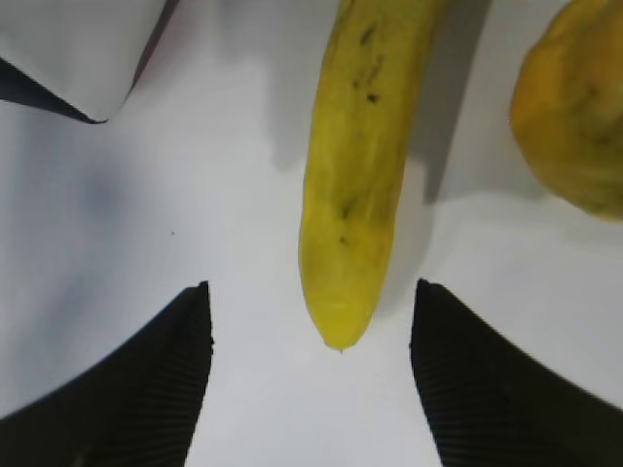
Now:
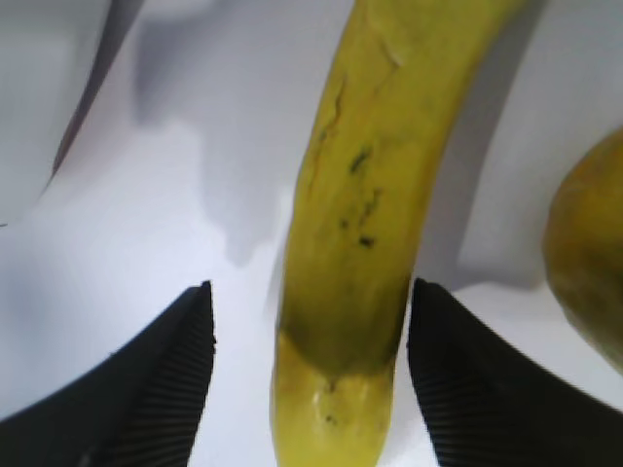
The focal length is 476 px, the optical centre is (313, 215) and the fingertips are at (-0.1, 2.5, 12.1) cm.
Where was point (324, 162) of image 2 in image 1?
[342, 39]
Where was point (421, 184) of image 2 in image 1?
[415, 55]
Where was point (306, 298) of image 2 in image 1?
[326, 146]
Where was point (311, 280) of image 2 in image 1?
[331, 130]
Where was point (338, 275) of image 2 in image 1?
[351, 125]
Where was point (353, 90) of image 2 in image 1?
out of view
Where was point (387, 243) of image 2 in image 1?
[388, 99]
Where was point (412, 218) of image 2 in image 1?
[408, 82]
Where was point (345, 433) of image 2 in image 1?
[355, 252]
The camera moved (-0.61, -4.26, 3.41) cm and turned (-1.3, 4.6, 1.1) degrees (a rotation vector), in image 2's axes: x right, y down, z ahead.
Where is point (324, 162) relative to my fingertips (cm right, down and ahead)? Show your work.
Match in image 1: (342, 39)
Lens distortion: small
Without the rotation = (342, 39) rotated by (1.3, -4.6, -1.1) degrees = (300, 27)
Disparity in y = 27 - 162 = -135 px
Pixels from centre = 27 - 215 = -188 px
Depth = (focal length * move down - pixels from centre * move ahead) / disparity = (476 * (-4.26) - (-188) * 3.41) / (-135) = (-2027.76 - (-641.08)) / (-135) = -1386.68 / (-135) = 10.3 cm
Right of the camera = (x - centre x) * depth / focal length = (324 - 313) * 10.3 / 476 = 0.2 cm
Down from the camera = (y - centre y) * depth / focal length = (162 - 215) * 10.3 / 476 = -1.1 cm
Offset = (right, down, depth) - fingertips = (0.2, -1.1, 10.3) - (-0.1, 2.5, 12.1) = (0.3, -3.6, -1.8) cm
Would the fingertips close on that exact spot? no
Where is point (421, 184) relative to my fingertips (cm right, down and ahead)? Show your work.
Match in image 1: (415, 55)
Lens distortion: small
Without the rotation = (415, 55) rotated by (1.3, -4.6, -1.1) degrees = (373, 44)
Disparity in y = 44 - 184 = -140 px
Pixels from centre = 44 - 215 = -171 px
Depth = (focal length * move down - pixels from centre * move ahead) / disparity = (476 * (-4.26) - (-171) * 3.41) / (-140) = (-2027.76 - (-583.11)) / (-140) = -1444.65 / (-140) = 10.3 cm
Right of the camera = (x - centre x) * depth / focal length = (421 - 313) * 10.3 / 476 = 2.3 cm
Down from the camera = (y - centre y) * depth / focal length = (184 - 215) * 10.3 / 476 = -0.7 cm
Offset = (right, down, depth) - fingertips = (2.3, -0.7, 10.3) - (-0.1, 2.5, 12.1) = (2.4, -3.2, -1.8) cm
Would the fingertips close on that exact spot? no
